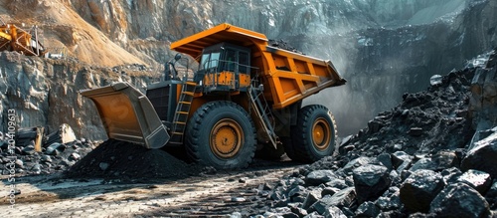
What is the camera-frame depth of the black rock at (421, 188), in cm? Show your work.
Edges: (400, 188), (442, 188)
Real size across the line of sight: about 23.3 cm
Apparent size = 442 - 400 = 42 px
Focal length: about 390 px
Depth = focal length * real size / apparent size = 390 * 23.3 / 42 = 216.4 cm
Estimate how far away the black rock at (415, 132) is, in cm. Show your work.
Edges: (408, 131), (422, 131)
Real size across the line of sight: about 18.8 cm
Apparent size = 422 - 408 = 14 px
Depth = focal length * real size / apparent size = 390 * 18.8 / 14 = 523.7 cm
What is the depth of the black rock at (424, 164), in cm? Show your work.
Edges: (409, 168), (436, 166)
Real size across the line of sight: about 20.1 cm
Apparent size = sqrt((436 - 409)^2 + (168 - 166)^2) = 27 px
Depth = focal length * real size / apparent size = 390 * 20.1 / 27 = 290.3 cm
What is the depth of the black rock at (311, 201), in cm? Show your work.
Edges: (302, 208), (319, 194)
Real size across the line of sight: about 18.1 cm
Apparent size = sqrt((319 - 302)^2 + (208 - 194)^2) = 22 px
Depth = focal length * real size / apparent size = 390 * 18.1 / 22 = 320.9 cm
